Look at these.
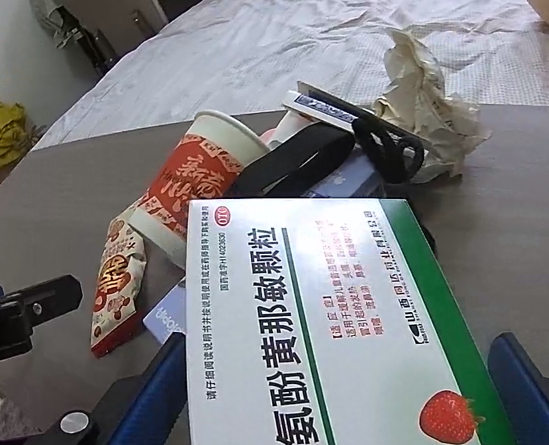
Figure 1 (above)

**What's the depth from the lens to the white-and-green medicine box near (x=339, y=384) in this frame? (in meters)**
Its depth is about 0.095 meters.

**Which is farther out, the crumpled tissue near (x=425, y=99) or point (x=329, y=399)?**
The crumpled tissue near (x=425, y=99) sits farther back.

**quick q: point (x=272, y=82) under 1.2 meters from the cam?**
Yes.

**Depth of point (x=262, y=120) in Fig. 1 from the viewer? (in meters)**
It's 0.357 meters away.

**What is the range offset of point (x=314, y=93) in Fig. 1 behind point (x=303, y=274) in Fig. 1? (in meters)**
It's 0.108 meters farther away.

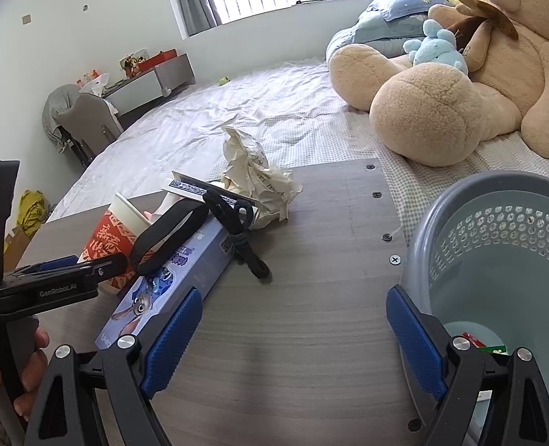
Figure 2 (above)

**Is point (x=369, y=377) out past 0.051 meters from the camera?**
Yes.

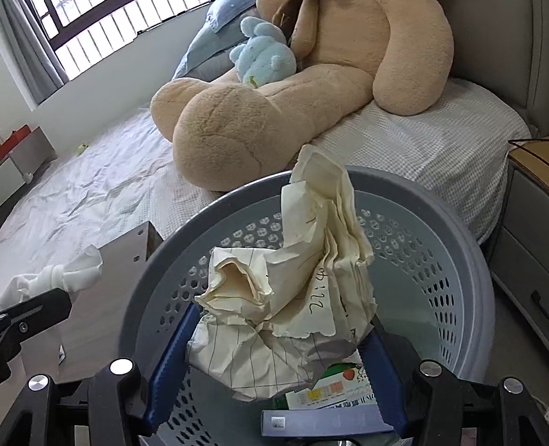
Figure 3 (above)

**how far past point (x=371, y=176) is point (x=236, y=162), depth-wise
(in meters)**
Around 0.182 meters deeper.

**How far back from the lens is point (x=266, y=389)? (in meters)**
Looks like 0.089 meters.

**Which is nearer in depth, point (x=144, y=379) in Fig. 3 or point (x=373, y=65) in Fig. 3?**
Point (x=144, y=379) in Fig. 3 is closer.

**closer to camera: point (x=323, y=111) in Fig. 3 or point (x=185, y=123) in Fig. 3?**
Point (x=185, y=123) in Fig. 3 is closest.

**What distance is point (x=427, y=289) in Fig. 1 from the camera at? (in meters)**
Around 0.116 meters.

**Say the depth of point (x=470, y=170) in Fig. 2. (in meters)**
The camera is 0.356 meters from point (x=470, y=170) in Fig. 2.

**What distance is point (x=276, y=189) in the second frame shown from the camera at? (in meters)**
The depth is 0.196 meters.

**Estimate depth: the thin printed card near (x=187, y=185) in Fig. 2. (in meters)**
Around 0.202 meters.

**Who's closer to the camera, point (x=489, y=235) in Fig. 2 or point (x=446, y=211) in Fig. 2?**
Going with point (x=446, y=211) in Fig. 2.

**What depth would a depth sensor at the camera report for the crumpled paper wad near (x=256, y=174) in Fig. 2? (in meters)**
Roughly 0.193 meters.

